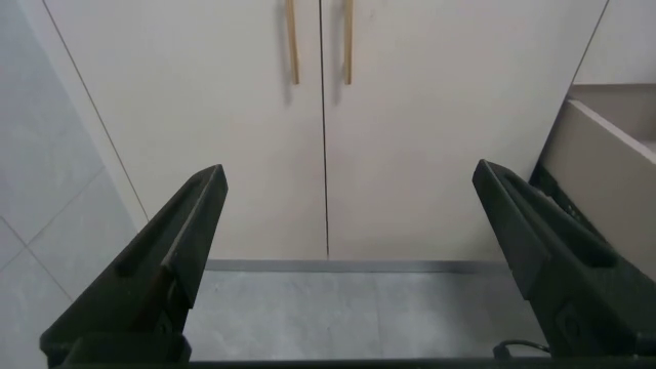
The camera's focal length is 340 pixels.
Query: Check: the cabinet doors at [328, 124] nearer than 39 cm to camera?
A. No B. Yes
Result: A.
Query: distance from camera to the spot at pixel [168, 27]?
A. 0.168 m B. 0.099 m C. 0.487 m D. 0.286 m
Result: C.
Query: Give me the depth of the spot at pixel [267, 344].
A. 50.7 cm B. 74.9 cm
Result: B.
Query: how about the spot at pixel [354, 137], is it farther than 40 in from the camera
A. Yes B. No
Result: B.
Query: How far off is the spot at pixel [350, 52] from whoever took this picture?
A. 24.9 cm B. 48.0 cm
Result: B.
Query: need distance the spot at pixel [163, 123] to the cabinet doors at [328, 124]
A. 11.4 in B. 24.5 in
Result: A.
